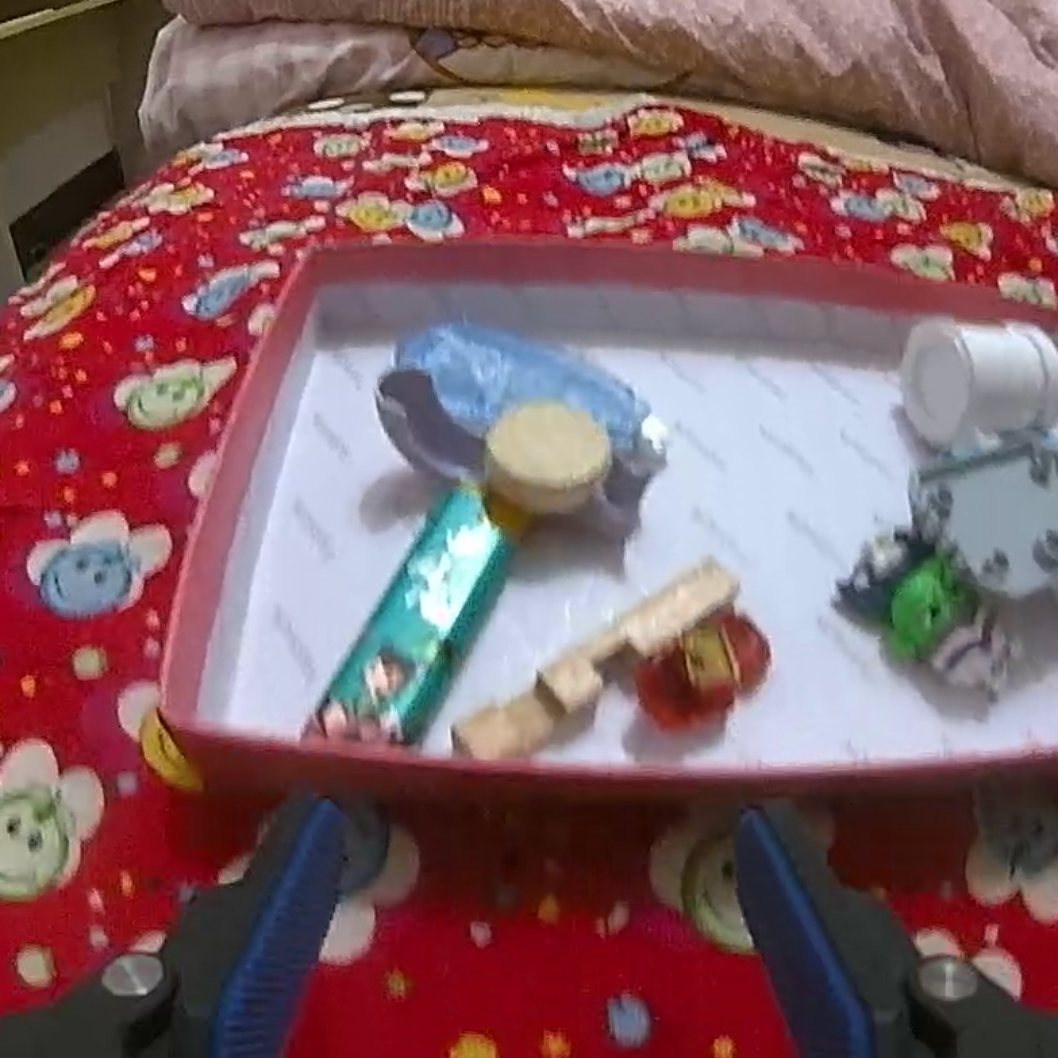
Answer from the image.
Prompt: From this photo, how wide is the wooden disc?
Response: 3.0 cm

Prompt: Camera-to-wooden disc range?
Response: 19.8 cm

